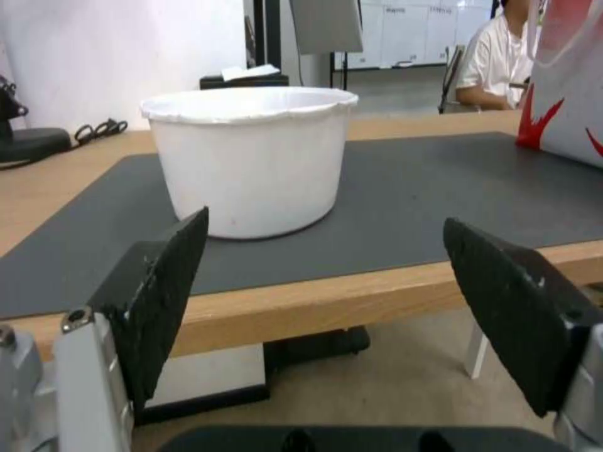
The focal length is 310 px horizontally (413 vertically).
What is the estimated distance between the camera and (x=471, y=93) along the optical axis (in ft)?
6.40

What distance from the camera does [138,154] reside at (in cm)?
59.5

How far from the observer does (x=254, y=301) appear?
0.819 feet

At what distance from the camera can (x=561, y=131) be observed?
0.49 metres

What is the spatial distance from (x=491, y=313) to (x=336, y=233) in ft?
0.75

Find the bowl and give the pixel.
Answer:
(250, 160)

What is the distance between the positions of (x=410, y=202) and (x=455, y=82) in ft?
6.90

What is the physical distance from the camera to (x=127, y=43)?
0.74 m

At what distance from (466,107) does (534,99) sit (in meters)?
1.71

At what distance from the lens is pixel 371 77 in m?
3.05

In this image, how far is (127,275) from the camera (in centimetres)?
9.0

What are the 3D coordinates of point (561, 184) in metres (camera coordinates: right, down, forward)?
(0.370, -0.045, 0.429)

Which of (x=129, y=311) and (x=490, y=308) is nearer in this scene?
(x=129, y=311)

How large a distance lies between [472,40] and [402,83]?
116.0 cm

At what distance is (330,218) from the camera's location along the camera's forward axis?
351 millimetres

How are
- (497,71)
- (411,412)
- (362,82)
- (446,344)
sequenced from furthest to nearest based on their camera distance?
1. (362,82)
2. (497,71)
3. (446,344)
4. (411,412)

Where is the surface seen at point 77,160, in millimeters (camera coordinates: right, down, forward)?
(-422, -93, 567)

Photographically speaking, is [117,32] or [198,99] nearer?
[198,99]
